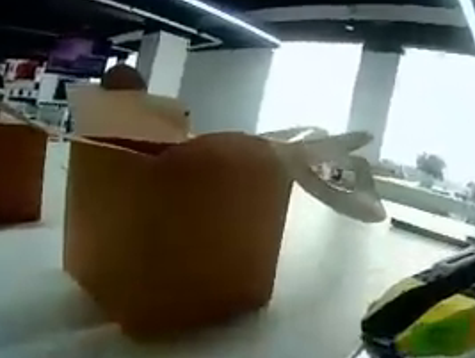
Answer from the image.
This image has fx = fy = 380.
How much farther point (426, 22) is than point (226, 213) from the camera: 137 in.
The depth gap between point (424, 257) and the farther point (64, 49) is 104 in.
Measured from the camera, the opened paper box at pixel (177, 221) is 6 in away.
Checking point (283, 95) against point (269, 262), the farther from the camera turns out to be point (283, 95).
Point (233, 216) sits 7 in from the camera.
